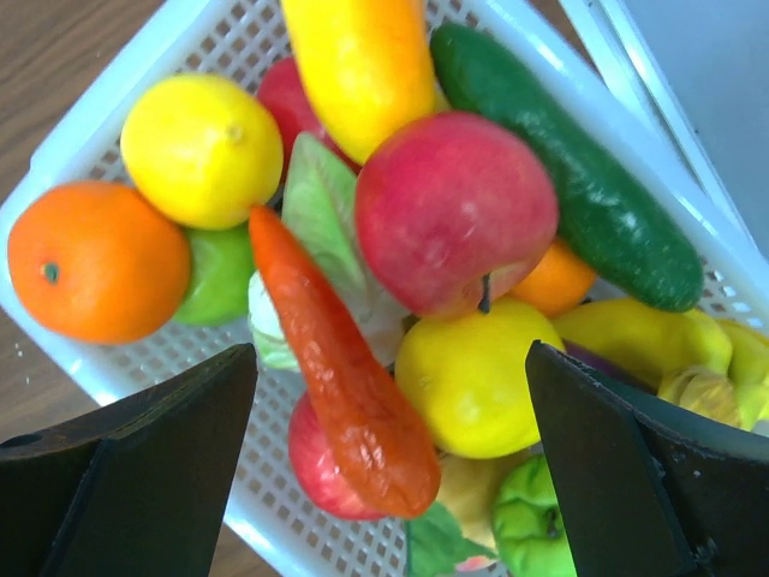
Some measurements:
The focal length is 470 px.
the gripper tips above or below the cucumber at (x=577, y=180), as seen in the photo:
below
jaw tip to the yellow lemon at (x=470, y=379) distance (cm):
5.8
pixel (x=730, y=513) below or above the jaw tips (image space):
below
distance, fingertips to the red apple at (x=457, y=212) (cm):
5.0
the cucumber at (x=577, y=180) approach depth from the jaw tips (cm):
7.9
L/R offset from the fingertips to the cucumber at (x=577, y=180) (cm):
7.7 right
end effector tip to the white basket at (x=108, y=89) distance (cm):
17.7
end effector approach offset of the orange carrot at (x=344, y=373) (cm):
1.5
